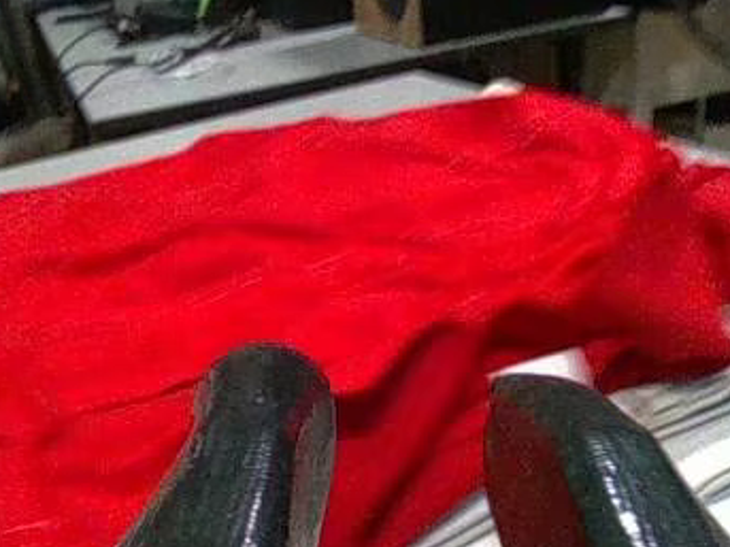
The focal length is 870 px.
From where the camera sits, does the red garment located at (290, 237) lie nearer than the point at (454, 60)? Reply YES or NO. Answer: YES
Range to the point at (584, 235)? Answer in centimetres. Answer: 31.7
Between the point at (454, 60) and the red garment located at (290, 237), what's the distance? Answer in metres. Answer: 0.611
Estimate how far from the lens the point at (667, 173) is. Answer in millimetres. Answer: 316
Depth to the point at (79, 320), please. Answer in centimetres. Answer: 41.7
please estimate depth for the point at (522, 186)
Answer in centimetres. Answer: 52.6
